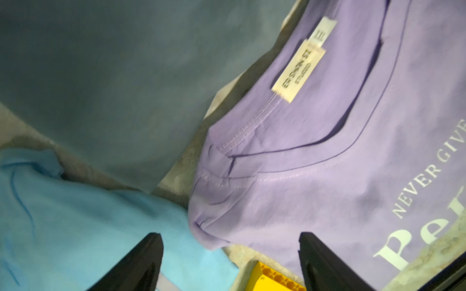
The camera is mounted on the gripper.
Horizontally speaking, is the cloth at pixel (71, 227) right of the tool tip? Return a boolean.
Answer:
false
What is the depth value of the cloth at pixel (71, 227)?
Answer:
0.13 m
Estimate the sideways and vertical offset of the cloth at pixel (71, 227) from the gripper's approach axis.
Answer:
0.12 m to the left, 0.02 m down
